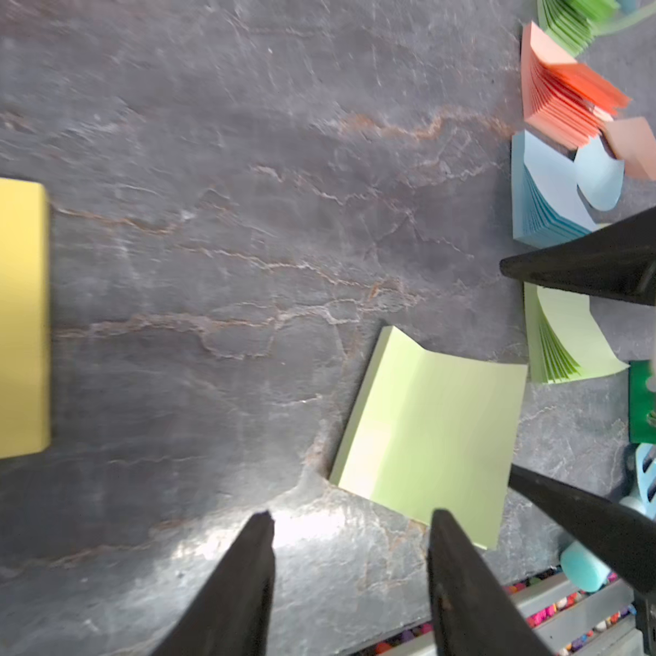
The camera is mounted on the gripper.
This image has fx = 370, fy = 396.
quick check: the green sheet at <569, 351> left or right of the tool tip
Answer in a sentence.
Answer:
Compared with the jaws, the green sheet at <569, 351> is off to the right.
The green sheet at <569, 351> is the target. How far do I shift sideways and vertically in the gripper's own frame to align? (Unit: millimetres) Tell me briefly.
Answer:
Shift 151 millimetres right and 39 millimetres down.
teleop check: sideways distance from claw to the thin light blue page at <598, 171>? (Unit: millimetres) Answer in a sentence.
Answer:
The left/right displacement of the thin light blue page at <598, 171> relative to the tool tip is 246 millimetres right.
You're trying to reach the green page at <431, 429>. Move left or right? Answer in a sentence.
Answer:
To center on the green page at <431, 429>, the arm must translate right.
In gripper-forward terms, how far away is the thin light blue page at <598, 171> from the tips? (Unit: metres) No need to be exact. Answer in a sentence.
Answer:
To be level with the thin light blue page at <598, 171>, the gripper must still advance 0.31 metres.
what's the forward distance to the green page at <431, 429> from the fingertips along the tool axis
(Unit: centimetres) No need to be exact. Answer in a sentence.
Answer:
The approach-axis offset between the TCP and the green page at <431, 429> is 7 centimetres.
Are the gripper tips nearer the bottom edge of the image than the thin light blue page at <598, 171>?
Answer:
Yes.
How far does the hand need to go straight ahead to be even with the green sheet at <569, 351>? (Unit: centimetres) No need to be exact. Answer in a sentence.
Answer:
Moving straight along its axis, the tool tip reaches the level of the green sheet at <569, 351> after 15 centimetres.
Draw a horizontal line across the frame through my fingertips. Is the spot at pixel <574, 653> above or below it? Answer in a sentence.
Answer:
The spot at pixel <574, 653> appears below the fingertips in the frame.
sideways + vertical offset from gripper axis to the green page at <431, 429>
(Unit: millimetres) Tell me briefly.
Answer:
The gripper should go 42 millimetres right and 33 millimetres down.
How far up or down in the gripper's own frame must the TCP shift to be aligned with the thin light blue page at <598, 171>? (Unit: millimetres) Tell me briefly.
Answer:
It's 50 millimetres up in the gripper's frame.
